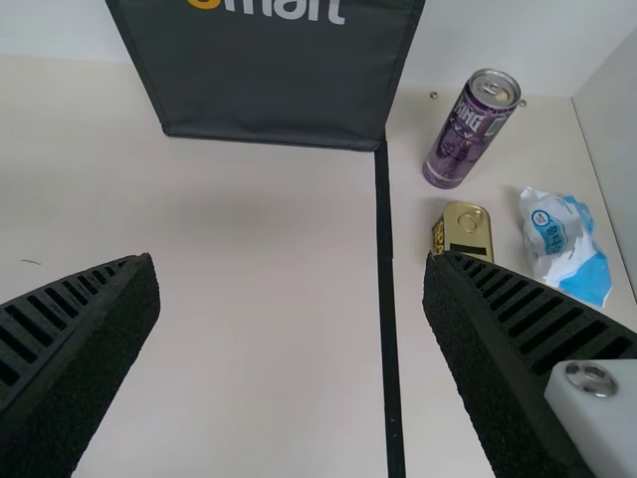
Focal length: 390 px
Tip to tip, the purple can at (490, 99) measures about 6.2 inches.
The purple can at (490, 99) has a width of 2.1 inches.
Between the purple can at (490, 99) and the blue-white packet at (564, 258), the distance is 7.5 inches.
